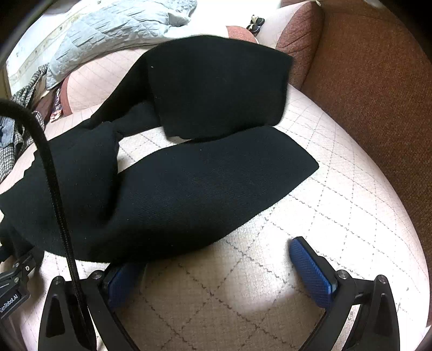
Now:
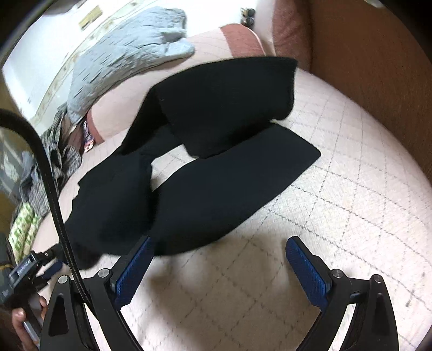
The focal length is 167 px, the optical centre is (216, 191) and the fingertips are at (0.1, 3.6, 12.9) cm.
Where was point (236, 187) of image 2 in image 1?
[228, 186]
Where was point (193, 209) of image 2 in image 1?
[171, 204]
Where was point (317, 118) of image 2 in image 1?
[311, 132]
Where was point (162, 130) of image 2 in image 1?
[139, 107]
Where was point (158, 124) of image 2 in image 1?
[136, 99]
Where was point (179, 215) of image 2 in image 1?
[151, 208]
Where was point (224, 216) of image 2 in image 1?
[212, 218]
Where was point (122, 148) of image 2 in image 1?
[90, 121]
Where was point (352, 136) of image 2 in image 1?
[345, 156]
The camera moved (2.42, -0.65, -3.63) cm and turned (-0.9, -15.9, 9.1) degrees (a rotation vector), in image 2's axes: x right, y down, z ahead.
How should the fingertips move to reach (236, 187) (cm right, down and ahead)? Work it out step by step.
In image 1: (228, 186)
Lens distortion: small
With the camera's turn undone = (228, 186) rotated by (0.9, 15.9, -9.1) degrees = (275, 177)
Shift in x = 275 - 236 = 39 px
Pixels from centre = 275 - 216 = 59 px
Depth = (focal length * move right - pixels from centre * move ahead) / shift = (167 * 2.42 - 59 * (-3.63)) / 39 = (404.14 - (-214.17)) / 39 = 618.31 / 39 = 15.9 cm
Right of the camera = (x - centre x) * depth / focal length = (236 - 216) * 15.9 / 167 = 1.9 cm
Down from the camera = (y - centre y) * depth / focal length = (187 - 191) * 15.9 / 167 = -0.4 cm
From the fingertips = (right, down, depth) - fingertips = (1.9, -0.4, 15.9) - (0.1, 3.6, 12.9) = (1.8, -4.0, 3.0) cm
Between the fingers? no
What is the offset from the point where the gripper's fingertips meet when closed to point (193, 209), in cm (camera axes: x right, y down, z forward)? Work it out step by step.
In image 1: (171, 204)
Lens distortion: small
With the camera's turn undone = (171, 204) rotated by (0.9, 15.9, -9.1) degrees = (221, 204)
Shift in x = 221 - 193 = 28 px
Pixels from centre = 221 - 216 = 5 px
Depth = (focal length * move right - pixels from centre * move ahead) / shift = (167 * 2.42 - 5 * (-3.63)) / 28 = (404.14 - (-18.15)) / 28 = 422.29 / 28 = 15.1 cm
Right of the camera = (x - centre x) * depth / focal length = (193 - 216) * 15.1 / 167 = -2.1 cm
Down from the camera = (y - centre y) * depth / focal length = (209 - 191) * 15.1 / 167 = 1.6 cm
From the fingertips = (right, down, depth) - fingertips = (-2.1, 1.6, 15.1) - (0.1, 3.6, 12.9) = (-2.2, -2.0, 2.2) cm
Between the fingers? no
